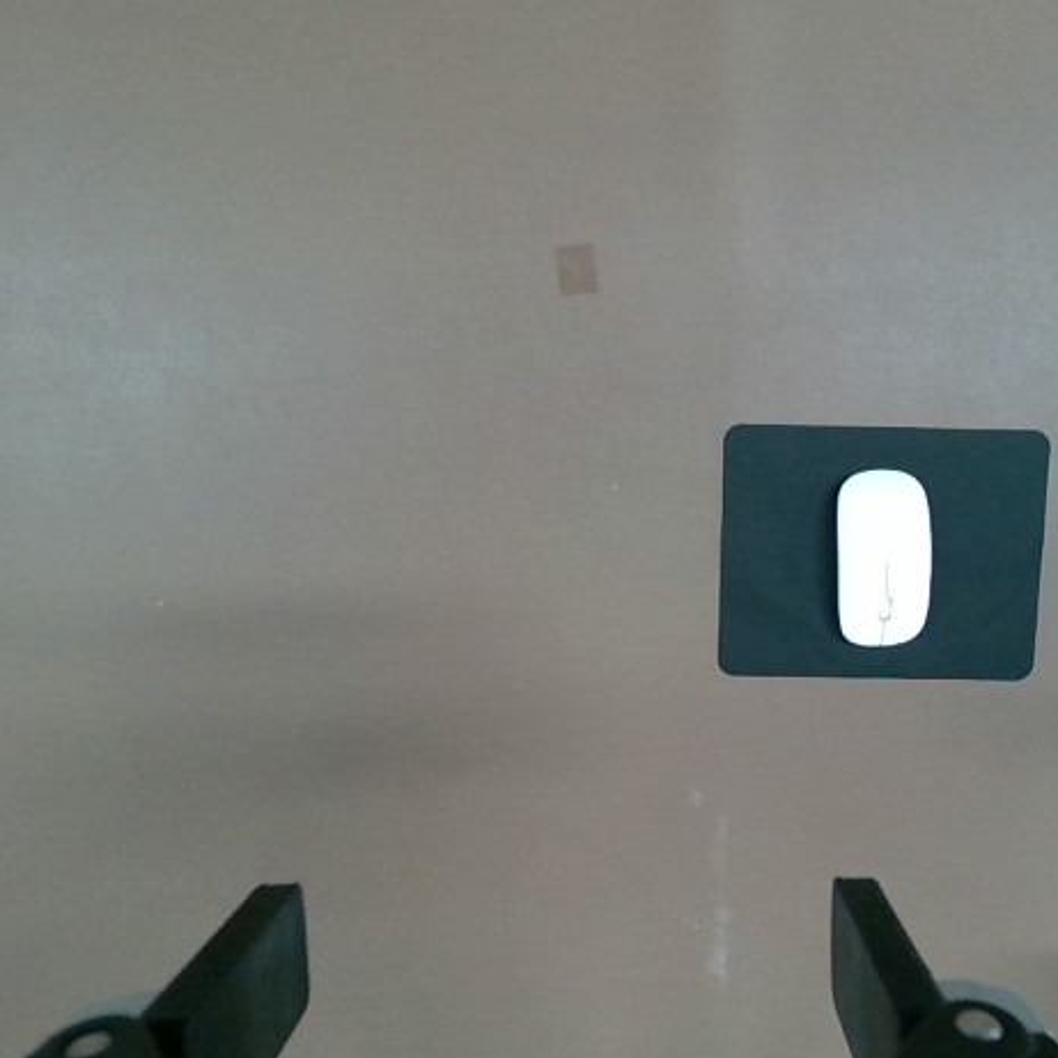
The estimated length of the white mouse seen at <884, 533> is 11.3 centimeters.
Width-wise, the white mouse seen at <884, 533> comes in at 5.8 centimeters.
